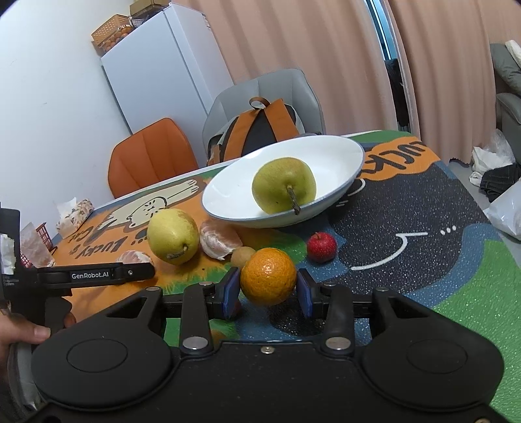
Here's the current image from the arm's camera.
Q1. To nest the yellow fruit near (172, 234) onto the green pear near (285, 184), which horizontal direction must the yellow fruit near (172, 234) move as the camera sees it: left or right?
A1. right

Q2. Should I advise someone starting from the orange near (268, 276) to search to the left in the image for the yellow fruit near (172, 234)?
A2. yes

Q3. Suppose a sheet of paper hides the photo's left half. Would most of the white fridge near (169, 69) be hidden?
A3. yes

